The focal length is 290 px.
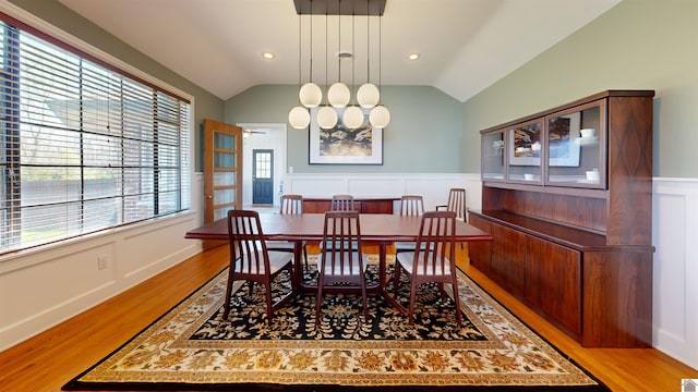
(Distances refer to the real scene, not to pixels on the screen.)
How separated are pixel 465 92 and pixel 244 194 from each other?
7.67 metres

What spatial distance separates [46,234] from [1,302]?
1.72 ft

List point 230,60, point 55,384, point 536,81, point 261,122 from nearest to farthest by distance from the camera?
point 55,384 < point 536,81 < point 230,60 < point 261,122

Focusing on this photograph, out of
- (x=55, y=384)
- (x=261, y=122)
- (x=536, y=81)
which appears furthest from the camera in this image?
(x=261, y=122)

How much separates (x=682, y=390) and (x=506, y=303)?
1169 mm

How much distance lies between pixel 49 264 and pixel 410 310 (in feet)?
9.21

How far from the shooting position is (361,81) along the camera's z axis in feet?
16.9

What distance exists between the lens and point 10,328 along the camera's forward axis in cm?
200

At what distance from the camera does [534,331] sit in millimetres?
2236

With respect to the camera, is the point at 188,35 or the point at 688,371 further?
the point at 188,35

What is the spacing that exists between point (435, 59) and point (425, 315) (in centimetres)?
352

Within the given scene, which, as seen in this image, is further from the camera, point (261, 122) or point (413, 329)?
point (261, 122)

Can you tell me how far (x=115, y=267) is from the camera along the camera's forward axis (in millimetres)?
2867

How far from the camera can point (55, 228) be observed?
2.35 meters

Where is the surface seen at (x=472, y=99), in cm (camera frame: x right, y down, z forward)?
(216, -168, 513)

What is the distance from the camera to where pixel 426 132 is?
5551 millimetres

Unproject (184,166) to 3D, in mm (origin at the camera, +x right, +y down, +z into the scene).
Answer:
(-2370, -433, 4254)

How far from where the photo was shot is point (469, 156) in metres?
5.21

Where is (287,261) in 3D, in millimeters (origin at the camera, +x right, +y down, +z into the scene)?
(-543, 581, 2596)

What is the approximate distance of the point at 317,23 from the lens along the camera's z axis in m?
3.30

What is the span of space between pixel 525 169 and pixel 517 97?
55.1 inches

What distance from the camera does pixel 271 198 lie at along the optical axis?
10070 mm

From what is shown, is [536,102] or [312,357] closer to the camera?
[312,357]
